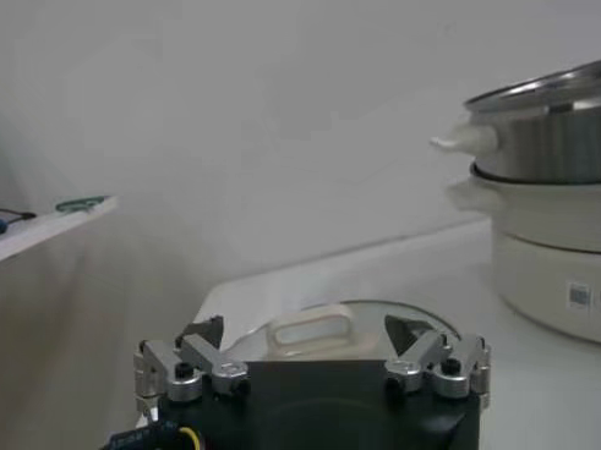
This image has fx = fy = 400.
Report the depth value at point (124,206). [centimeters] 73.1 cm
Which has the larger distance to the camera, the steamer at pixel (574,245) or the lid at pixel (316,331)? The lid
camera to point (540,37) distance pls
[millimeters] 643 mm
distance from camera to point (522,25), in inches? 25.2 in
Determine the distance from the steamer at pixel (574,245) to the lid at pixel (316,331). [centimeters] 23.9 cm
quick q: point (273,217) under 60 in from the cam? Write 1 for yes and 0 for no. 1
